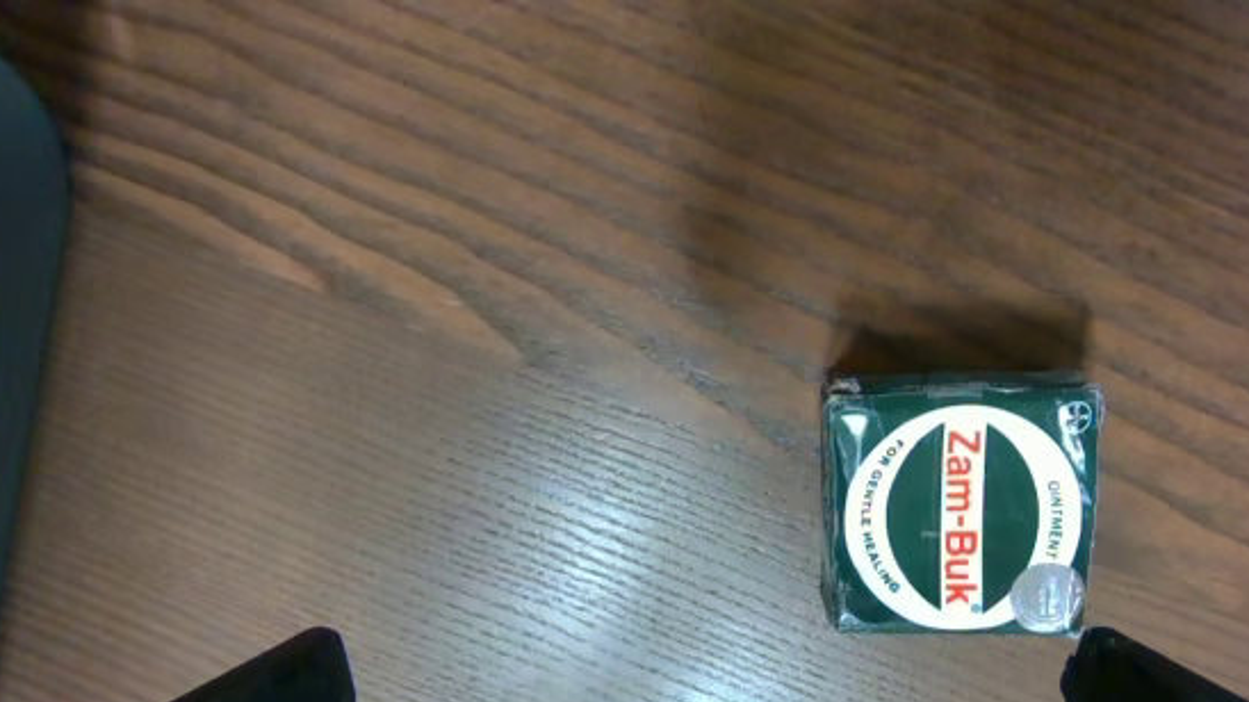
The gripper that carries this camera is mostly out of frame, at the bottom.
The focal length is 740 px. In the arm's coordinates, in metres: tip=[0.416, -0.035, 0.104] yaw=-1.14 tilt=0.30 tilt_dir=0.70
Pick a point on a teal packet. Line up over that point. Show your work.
Teal packet: pixel (960, 454)
Spot straight below the gripper: (731, 466)
Offset right in the picture ≈ 0.054 m
Offset up in the picture ≈ 0.010 m
Picture right, in the arm's axes = (cos(yaw), sin(yaw)) = (cos(-1.14), sin(-1.14)) = (0.418, -0.909)
Picture up, in the arm's axes = (-sin(yaw), cos(yaw)) = (0.909, 0.418)
Move = offset right × picture right + offset up × picture up = 0.054 × (0.418, -0.909) + 0.010 × (0.909, 0.418) = (0.032, -0.045) m
Goal = tip + move = (0.416, -0.035) + (0.032, -0.045) = (0.448, -0.080) m
Length of the move = √(0.032² + (-0.045)²) = 0.055 m
Lined up already (within 0.02 m)? 0.055 ≥ 0.02, so no
